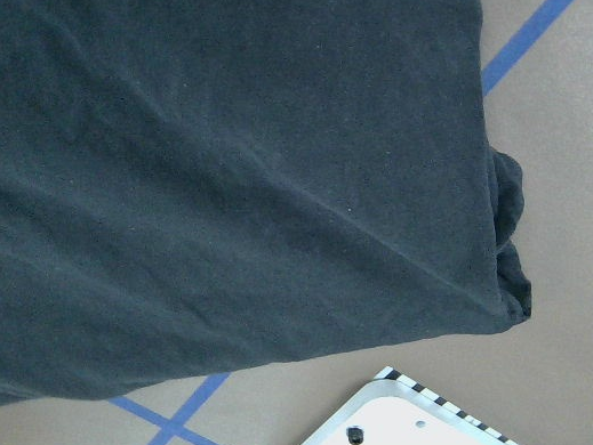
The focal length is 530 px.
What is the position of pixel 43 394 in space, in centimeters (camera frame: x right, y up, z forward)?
(-15.6, -10.6, 33.5)

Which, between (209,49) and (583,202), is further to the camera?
(583,202)

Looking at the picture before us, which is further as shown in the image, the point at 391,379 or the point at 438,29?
the point at 391,379

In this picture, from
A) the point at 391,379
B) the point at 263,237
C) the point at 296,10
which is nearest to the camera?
the point at 296,10

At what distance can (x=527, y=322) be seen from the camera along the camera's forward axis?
0.315 metres

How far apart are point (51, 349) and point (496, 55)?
29.6 centimetres

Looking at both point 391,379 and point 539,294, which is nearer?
point 539,294

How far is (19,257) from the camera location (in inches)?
11.53

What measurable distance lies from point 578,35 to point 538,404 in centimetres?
23.4

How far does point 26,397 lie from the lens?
343mm

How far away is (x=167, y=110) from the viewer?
25.1 centimetres

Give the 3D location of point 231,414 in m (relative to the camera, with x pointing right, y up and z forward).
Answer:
(-0.043, -0.127, 0.355)

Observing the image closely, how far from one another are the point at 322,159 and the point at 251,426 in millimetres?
203

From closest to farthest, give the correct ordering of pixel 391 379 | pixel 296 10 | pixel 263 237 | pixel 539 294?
pixel 296 10, pixel 263 237, pixel 539 294, pixel 391 379

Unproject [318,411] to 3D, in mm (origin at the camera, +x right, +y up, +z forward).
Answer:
(14, -124, 352)

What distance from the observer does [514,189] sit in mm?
255

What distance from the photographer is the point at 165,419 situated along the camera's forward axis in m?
0.358

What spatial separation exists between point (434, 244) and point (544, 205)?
2.69 inches

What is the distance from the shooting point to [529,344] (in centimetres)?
32.3

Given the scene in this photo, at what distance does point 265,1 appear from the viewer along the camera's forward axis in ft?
0.756

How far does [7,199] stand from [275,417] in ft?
0.692

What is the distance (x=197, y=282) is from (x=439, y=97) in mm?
162

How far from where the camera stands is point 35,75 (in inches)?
9.84
